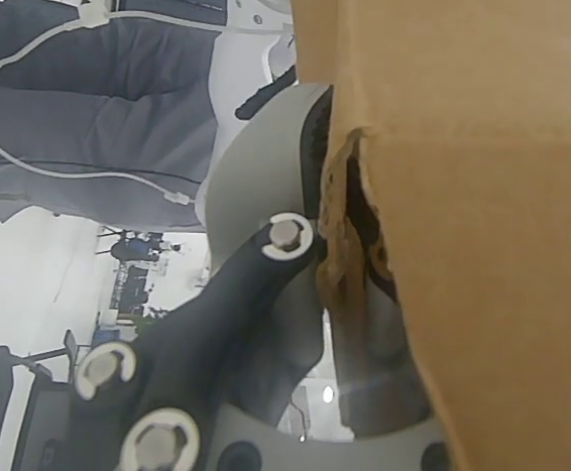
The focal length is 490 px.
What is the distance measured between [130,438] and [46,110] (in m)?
0.777

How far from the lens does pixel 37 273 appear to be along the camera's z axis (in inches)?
141.95

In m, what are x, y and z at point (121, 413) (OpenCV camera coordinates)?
(-0.023, 0.025, 0.078)

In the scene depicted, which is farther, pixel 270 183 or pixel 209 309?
pixel 270 183

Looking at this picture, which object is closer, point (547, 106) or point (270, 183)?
point (547, 106)

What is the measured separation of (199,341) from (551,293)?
0.053 meters

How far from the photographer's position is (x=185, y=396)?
75 millimetres

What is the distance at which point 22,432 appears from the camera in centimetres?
234.4

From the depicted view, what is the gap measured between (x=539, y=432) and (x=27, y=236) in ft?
11.832

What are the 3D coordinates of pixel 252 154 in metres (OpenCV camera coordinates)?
(-0.008, -0.018, 0.111)

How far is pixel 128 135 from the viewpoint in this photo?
0.765 m

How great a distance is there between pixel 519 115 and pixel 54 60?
85.7 centimetres

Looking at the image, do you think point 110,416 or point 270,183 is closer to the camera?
point 110,416

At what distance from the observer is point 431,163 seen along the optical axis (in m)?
0.074

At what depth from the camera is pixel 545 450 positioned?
0.065 metres

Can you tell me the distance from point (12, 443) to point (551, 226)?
2.639 m

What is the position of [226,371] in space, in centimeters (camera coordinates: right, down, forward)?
(-0.9, 2.0, 8.0)

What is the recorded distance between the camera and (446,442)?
0.068 meters

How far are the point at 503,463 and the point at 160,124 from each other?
0.771m

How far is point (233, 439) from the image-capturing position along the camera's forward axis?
7.2 cm

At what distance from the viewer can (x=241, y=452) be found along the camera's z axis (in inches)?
2.86
